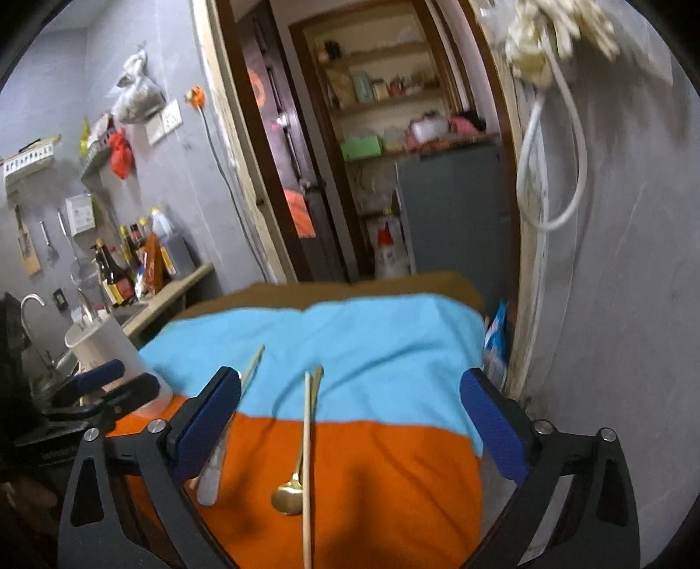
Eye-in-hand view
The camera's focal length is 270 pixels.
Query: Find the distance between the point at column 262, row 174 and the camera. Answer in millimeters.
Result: 685 mm
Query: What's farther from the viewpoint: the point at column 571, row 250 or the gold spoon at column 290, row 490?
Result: the point at column 571, row 250
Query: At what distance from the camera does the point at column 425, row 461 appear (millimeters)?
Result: 158 mm
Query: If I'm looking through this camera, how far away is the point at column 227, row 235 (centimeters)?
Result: 73.4 cm
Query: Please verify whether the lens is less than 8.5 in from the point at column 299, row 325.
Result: no
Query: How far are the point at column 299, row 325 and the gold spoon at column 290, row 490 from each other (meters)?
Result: 0.191 m
